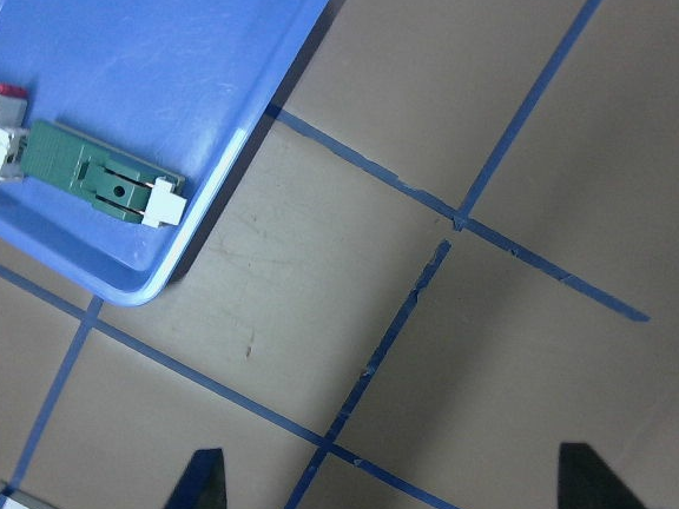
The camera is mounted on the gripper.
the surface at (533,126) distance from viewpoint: 17 inches.
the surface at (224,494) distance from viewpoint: 6 inches.
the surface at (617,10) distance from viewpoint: 17 inches.
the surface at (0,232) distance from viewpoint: 18 inches.
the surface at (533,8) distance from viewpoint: 17 inches.
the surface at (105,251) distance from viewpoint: 19 inches.
